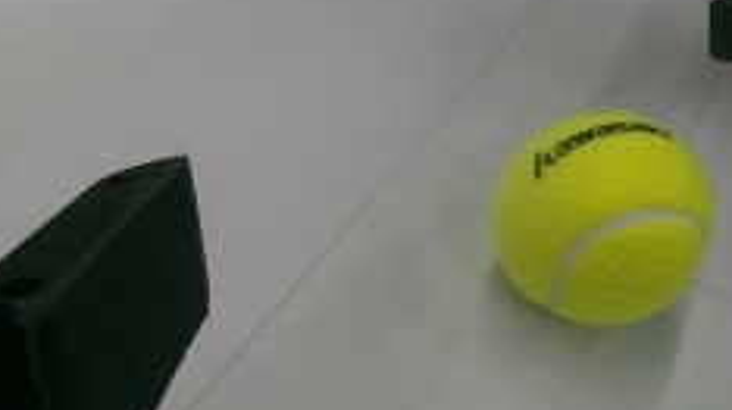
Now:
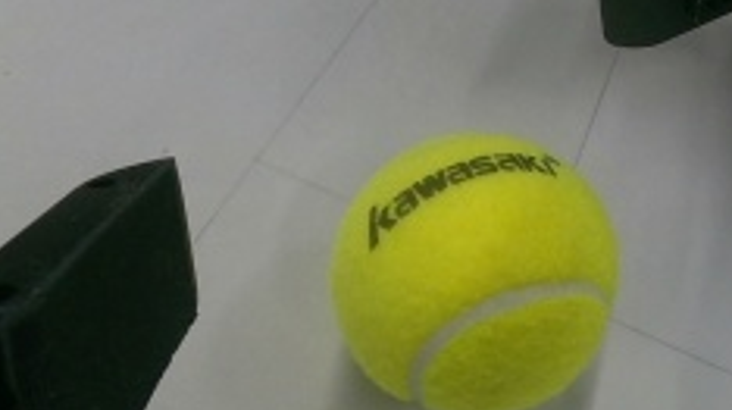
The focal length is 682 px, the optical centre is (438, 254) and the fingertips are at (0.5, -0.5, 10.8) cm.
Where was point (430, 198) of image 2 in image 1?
[582, 145]
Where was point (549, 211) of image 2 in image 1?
[667, 159]
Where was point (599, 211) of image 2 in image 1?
[701, 169]
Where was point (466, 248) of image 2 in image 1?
[607, 178]
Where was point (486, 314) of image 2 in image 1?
[619, 225]
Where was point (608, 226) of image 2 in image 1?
[707, 182]
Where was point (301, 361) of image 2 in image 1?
[455, 282]
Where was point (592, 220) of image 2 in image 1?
[697, 173]
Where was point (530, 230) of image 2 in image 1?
[653, 170]
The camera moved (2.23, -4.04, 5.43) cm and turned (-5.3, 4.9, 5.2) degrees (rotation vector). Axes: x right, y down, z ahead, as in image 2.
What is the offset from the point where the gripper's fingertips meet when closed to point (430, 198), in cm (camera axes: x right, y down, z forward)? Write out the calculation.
Same point in image 1: (582, 145)
Lens distortion: small
Without the rotation = (582, 145) rotated by (5.3, -4.9, -5.2) degrees = (511, 71)
Parallax in y = 71 - 198 = -127 px
Pixels from centre = 71 - 254 = -183 px
Depth = (focal length * move down - pixels from centre * move ahead) / parallax = (682 * (-4.04) - (-183) * 5.43) / (-127) = (-2755.28 - (-993.69)) / (-127) = -1761.59 / (-127) = 13.9 cm
Right of the camera = (x - centre x) * depth / focal length = (430 - 438) * 13.9 / 682 = -0.2 cm
Down from the camera = (y - centre y) * depth / focal length = (198 - 254) * 13.9 / 682 = -1.1 cm
From the fingertips = (right, down, depth) - fingertips = (-0.2, -1.1, 13.9) - (0.5, -0.5, 10.8) = (-0.7, -0.6, 3.1) cm
Is that point where the fingertips would close? no
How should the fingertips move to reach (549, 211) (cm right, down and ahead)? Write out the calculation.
Same point in image 1: (667, 159)
Lens distortion: small
Without the rotation = (667, 159) rotated by (5.3, -4.9, -5.2) degrees = (595, 79)
Parallax in y = 79 - 211 = -132 px
Pixels from centre = 79 - 254 = -175 px
Depth = (focal length * move down - pixels from centre * move ahead) / parallax = (682 * (-4.04) - (-175) * 5.43) / (-132) = (-2755.28 - (-950.25)) / (-132) = -1805.03 / (-132) = 13.7 cm
Right of the camera = (x - centre x) * depth / focal length = (549 - 438) * 13.7 / 682 = 2.2 cm
Down from the camera = (y - centre y) * depth / focal length = (211 - 254) * 13.7 / 682 = -0.9 cm
From the fingertips = (right, down, depth) - fingertips = (2.2, -0.9, 13.7) - (0.5, -0.5, 10.8) = (1.7, -0.4, 2.9) cm
Is that point where the fingertips would close? no
